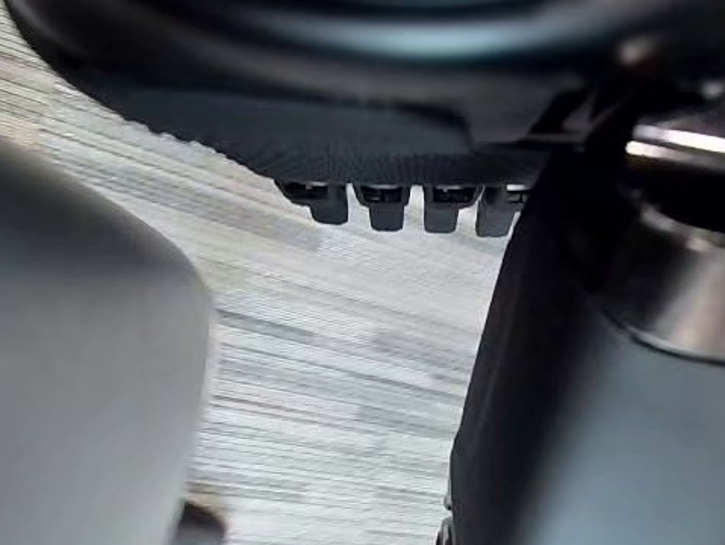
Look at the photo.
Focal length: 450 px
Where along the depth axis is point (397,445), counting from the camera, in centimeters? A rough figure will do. 61 cm.
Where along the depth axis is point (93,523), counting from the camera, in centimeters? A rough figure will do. 14 cm.
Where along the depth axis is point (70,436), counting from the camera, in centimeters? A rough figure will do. 14 cm.
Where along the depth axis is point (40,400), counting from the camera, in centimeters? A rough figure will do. 13 cm.
